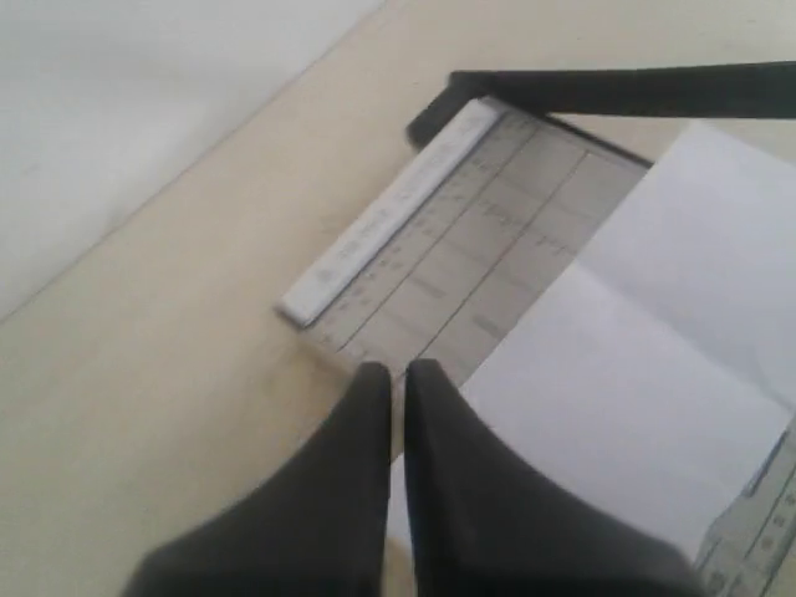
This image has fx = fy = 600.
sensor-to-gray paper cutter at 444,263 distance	29.9 centimetres
